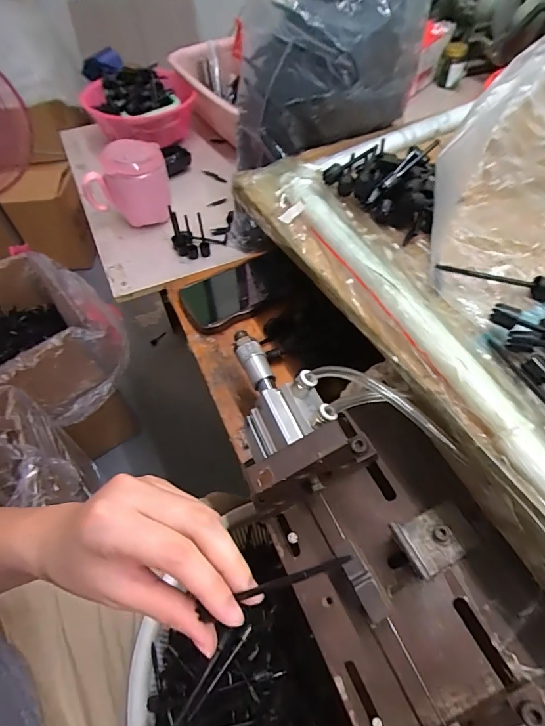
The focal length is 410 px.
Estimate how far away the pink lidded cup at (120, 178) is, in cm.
57.5
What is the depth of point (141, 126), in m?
0.668
